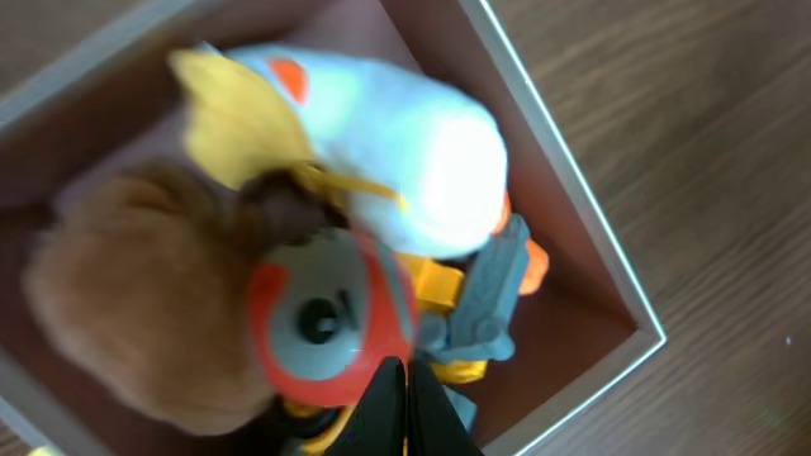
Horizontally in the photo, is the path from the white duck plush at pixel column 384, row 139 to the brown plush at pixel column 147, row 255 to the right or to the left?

left

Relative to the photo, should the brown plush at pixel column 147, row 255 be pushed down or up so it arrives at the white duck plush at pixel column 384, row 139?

up

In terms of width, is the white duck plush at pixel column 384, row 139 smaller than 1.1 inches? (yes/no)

no

